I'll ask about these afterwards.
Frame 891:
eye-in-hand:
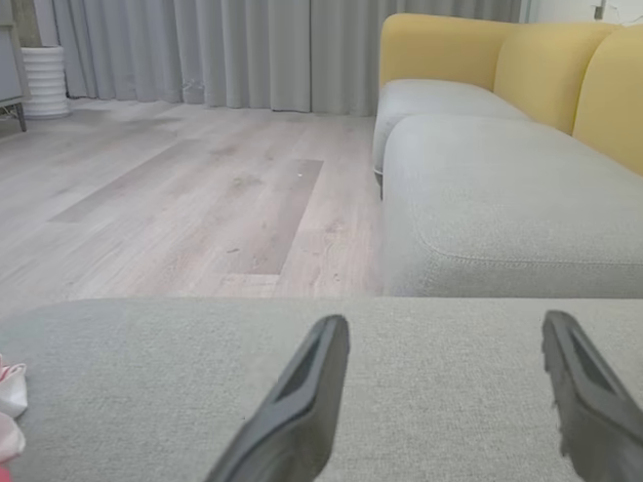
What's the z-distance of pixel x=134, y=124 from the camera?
3.13 m.
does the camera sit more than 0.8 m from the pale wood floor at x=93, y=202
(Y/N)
Y.
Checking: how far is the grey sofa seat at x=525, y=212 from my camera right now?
0.71 m.
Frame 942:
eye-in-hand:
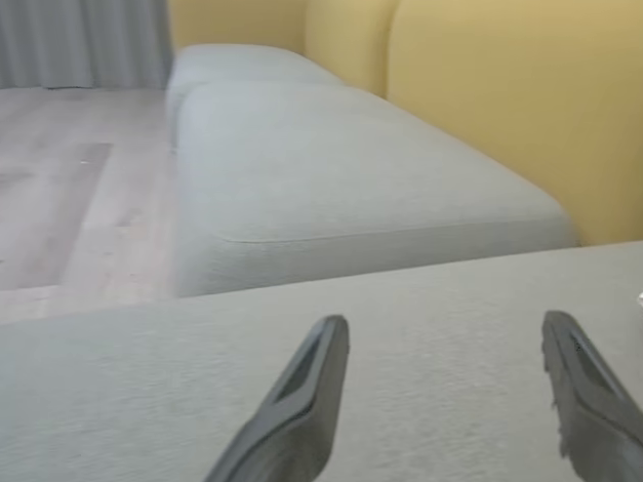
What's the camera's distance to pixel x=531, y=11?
0.91 m.
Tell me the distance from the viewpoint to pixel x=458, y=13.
1.17 m.
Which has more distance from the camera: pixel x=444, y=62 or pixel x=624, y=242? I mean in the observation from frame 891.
Pixel x=444, y=62.
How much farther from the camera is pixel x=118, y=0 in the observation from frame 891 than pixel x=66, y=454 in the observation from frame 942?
3.45 m.
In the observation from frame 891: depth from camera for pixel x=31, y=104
3.15 m.
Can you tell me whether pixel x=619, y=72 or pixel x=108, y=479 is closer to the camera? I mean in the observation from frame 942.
Pixel x=108, y=479.
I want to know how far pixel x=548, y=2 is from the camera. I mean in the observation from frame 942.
0.87 m.
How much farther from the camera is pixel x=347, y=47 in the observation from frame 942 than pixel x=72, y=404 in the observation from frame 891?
1.62 m.
